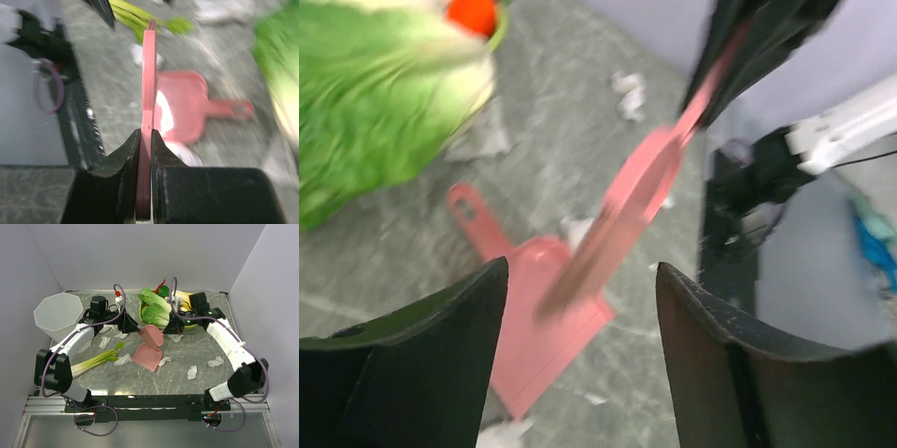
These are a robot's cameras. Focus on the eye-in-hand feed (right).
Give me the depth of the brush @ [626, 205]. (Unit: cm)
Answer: Estimated at 16.3 centimetres.
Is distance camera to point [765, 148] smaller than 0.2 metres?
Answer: No
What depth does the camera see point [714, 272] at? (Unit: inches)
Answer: The camera is 20.7 inches from point [714, 272].
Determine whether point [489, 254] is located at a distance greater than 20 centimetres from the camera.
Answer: Yes
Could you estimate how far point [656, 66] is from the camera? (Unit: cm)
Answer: Depth: 66.9 centimetres.
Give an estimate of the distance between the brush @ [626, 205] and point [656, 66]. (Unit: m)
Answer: roughly 0.589 metres
